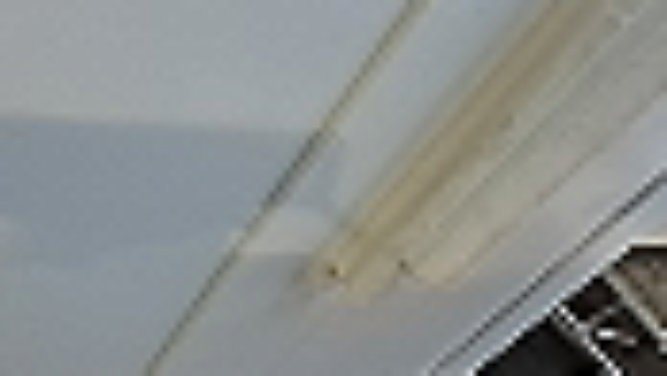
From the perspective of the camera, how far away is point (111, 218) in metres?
0.254

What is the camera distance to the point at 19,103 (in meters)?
0.197

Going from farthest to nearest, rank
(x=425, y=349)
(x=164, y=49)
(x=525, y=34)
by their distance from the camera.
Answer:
(x=425, y=349) > (x=525, y=34) > (x=164, y=49)

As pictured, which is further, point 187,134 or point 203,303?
point 203,303

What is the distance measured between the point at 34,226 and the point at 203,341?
15.8 cm

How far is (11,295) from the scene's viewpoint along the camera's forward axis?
257 mm

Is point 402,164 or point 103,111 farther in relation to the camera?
point 402,164

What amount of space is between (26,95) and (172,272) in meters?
0.126

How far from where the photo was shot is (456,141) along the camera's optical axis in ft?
1.033

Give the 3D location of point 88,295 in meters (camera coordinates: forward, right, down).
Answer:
(0.284, -0.105, 0.046)

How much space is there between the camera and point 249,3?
0.215 m

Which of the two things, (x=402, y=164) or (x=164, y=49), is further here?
(x=402, y=164)

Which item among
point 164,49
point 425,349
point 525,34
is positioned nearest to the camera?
point 164,49

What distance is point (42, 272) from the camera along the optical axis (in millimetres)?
257

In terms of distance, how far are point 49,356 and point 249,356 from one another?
0.145 m

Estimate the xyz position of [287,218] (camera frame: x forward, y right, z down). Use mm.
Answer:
(317, -21, 14)

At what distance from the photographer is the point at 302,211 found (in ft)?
1.037

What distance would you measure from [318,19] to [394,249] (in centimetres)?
13.7

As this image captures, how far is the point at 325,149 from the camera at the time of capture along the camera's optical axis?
0.289 metres

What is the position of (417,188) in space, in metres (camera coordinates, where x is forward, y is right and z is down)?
(0.328, 0.039, 0.001)

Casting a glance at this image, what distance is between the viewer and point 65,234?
247 millimetres

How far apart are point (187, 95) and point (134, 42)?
1.20 inches
